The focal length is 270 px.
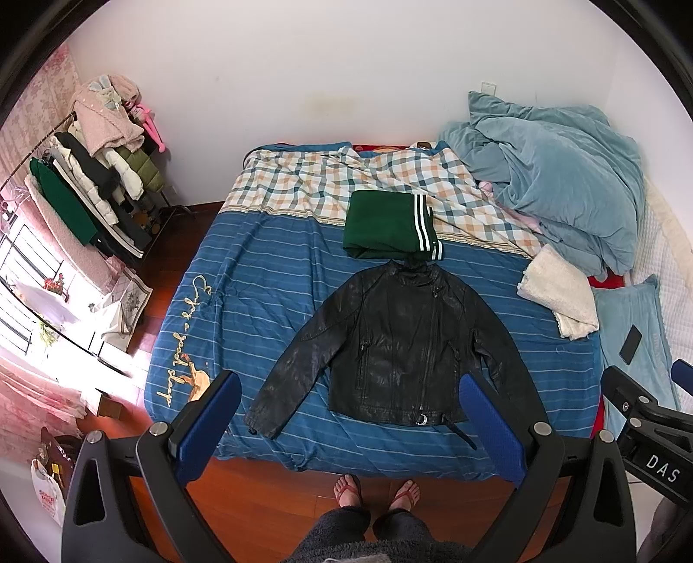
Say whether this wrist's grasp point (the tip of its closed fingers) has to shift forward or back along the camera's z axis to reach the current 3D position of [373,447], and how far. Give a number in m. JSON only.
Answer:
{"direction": "forward", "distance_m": 0.395}

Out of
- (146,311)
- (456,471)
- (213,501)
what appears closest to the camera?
(456,471)

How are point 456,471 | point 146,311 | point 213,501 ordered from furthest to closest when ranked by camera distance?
point 146,311, point 213,501, point 456,471

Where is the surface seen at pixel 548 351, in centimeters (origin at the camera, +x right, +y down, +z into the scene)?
(57.9, 17.5, 60.4)

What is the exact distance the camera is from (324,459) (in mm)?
544

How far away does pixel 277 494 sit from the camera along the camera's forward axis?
2.622 feet

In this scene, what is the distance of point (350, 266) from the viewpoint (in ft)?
2.673

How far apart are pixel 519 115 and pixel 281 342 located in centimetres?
128.7

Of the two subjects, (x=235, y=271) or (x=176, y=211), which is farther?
(x=176, y=211)

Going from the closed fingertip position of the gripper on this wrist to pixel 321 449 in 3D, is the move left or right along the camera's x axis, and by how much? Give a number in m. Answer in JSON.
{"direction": "left", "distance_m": 0.066}

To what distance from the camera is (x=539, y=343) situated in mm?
624

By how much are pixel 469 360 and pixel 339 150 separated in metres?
1.053

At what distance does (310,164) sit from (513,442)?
4.118 ft

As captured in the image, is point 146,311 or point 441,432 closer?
point 441,432

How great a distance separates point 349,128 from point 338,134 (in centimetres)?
6.5

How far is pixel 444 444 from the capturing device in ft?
1.669

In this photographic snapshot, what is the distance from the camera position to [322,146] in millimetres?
1169

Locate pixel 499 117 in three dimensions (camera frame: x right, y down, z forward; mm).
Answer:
(622, -719, 798)

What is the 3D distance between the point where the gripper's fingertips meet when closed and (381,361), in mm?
529

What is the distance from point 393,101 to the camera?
995 mm

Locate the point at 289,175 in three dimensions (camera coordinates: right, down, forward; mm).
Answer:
(-268, -515, 1088)

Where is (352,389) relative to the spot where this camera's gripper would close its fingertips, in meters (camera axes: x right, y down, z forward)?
(0.007, 0.198, 0.470)

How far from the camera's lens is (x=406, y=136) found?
1.143 metres

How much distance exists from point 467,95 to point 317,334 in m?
1.201

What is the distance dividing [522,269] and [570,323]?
252mm

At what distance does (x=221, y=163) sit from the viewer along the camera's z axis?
4.453 ft

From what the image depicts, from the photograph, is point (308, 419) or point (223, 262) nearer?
point (308, 419)
